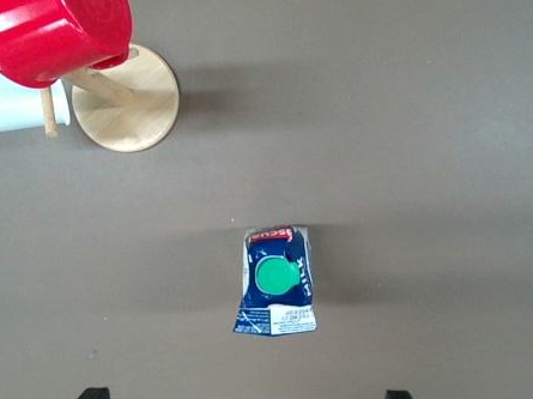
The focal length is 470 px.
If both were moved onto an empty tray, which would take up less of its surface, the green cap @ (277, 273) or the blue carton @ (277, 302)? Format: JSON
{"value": "the green cap"}
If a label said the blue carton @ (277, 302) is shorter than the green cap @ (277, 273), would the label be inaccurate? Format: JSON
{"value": "yes"}
